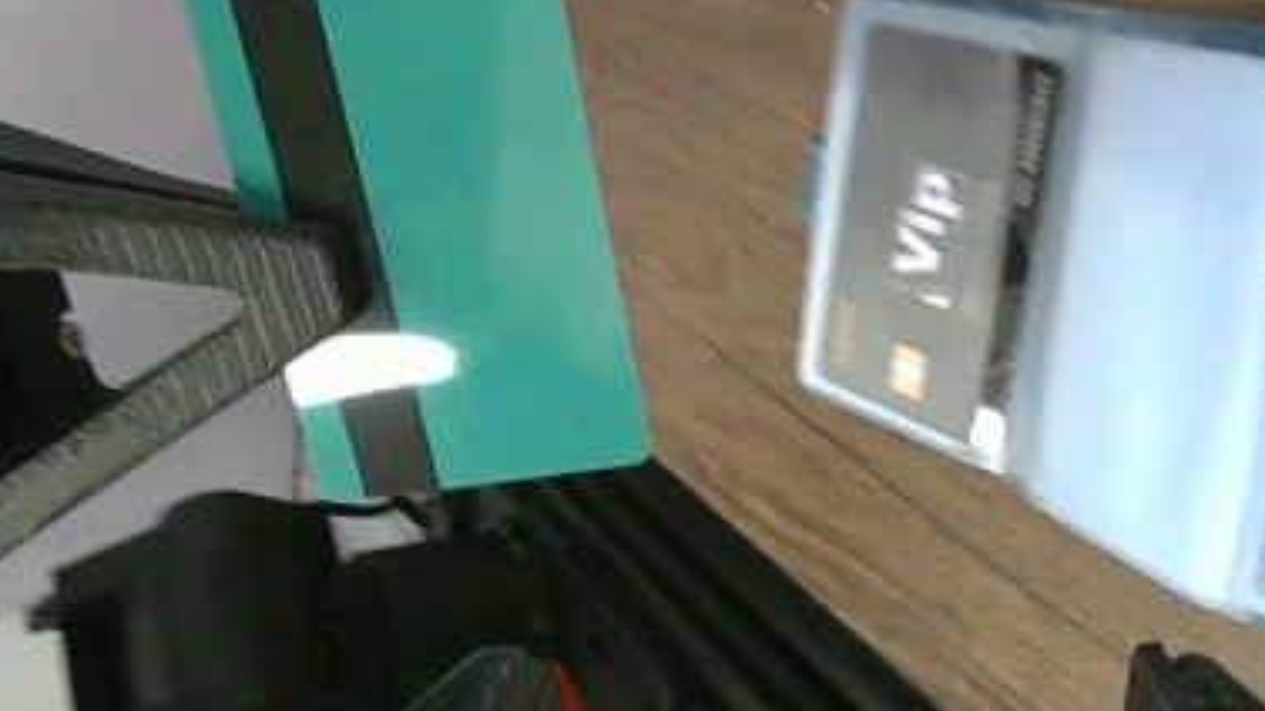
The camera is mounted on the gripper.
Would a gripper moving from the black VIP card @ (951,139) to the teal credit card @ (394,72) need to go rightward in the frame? No.
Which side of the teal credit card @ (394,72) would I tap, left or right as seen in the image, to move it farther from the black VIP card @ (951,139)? Right.
